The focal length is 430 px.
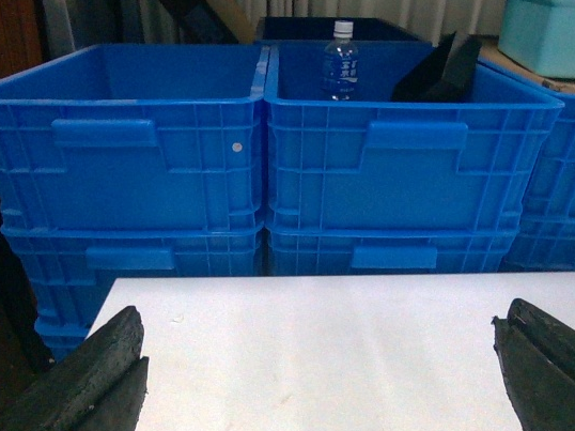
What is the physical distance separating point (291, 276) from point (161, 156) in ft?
0.66

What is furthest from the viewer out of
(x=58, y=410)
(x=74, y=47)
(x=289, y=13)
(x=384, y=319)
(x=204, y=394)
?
(x=289, y=13)

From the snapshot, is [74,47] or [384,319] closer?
[384,319]

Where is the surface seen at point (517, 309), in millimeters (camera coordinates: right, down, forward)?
(51, 21, 96)

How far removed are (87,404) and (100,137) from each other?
1.320ft

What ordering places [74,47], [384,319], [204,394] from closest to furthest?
[204,394], [384,319], [74,47]

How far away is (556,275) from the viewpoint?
1.730ft

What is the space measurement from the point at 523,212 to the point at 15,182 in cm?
60.5

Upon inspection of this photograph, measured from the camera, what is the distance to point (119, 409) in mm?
86

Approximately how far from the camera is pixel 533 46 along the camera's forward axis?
0.58m

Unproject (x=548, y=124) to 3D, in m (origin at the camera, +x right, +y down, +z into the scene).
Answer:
(0.276, -0.096, 0.458)

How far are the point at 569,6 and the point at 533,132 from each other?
18.9cm

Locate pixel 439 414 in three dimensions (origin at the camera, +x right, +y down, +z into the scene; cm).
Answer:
(12.8, 16.8, 35.9)

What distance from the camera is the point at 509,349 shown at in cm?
9.6

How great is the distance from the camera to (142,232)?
0.50m

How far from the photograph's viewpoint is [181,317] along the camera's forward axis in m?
0.46

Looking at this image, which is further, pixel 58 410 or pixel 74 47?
pixel 74 47

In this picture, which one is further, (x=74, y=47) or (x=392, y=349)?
(x=74, y=47)

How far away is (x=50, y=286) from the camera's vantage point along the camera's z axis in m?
0.55

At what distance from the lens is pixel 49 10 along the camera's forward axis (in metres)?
0.67

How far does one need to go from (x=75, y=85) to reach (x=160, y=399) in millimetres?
513

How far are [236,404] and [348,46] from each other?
1.941 ft

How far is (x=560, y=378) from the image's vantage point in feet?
0.27
